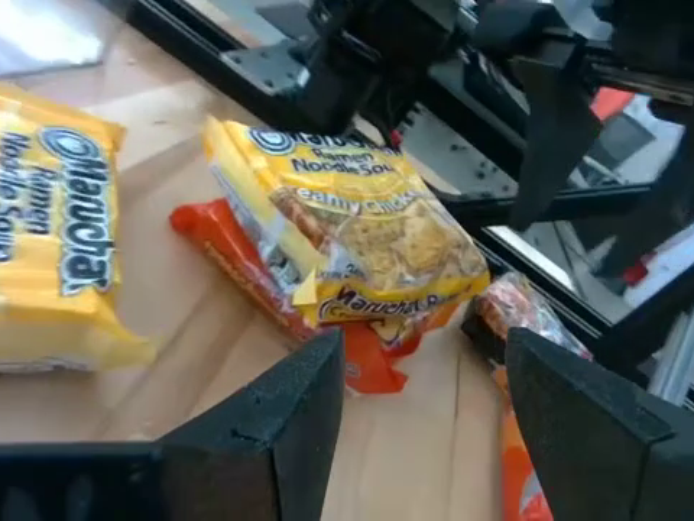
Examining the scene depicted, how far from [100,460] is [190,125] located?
31.9 centimetres

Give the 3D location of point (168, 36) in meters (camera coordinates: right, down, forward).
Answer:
(-0.140, -0.176, 0.381)

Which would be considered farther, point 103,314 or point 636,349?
point 636,349

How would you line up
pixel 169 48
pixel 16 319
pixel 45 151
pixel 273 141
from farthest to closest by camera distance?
pixel 169 48
pixel 273 141
pixel 45 151
pixel 16 319

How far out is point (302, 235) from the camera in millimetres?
195

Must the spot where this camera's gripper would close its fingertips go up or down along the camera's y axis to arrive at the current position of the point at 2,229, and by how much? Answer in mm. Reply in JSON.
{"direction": "up", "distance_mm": 30}

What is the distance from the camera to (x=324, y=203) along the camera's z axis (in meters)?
0.213

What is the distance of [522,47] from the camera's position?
0.220 meters

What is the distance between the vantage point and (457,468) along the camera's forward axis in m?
0.234

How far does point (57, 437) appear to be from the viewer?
0.151 metres

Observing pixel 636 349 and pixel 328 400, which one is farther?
pixel 636 349

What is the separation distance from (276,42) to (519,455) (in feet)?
1.445

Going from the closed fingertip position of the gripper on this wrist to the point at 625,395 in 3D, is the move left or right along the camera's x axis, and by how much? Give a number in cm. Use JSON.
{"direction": "right", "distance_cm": 2.3}

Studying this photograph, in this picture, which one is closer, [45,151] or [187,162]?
[45,151]

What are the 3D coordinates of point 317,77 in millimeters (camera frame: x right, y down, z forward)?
(-23, -148, 382)

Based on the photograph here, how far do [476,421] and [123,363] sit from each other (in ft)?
0.636

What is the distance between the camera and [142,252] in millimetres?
223

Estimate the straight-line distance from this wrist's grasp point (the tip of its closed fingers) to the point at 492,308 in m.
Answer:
0.220

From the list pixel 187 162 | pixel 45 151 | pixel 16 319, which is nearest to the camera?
pixel 16 319

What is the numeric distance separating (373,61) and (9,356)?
313 millimetres

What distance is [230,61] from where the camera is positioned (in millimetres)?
381

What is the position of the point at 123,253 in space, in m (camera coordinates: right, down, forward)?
(-0.099, -0.003, 0.216)

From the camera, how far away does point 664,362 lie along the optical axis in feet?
1.250

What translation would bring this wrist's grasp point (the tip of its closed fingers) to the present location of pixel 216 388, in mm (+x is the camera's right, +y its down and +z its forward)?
(-71, 32, 85)

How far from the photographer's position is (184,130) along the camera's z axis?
1.036 feet

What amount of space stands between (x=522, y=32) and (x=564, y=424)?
20.2 cm

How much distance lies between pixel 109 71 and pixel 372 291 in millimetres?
243
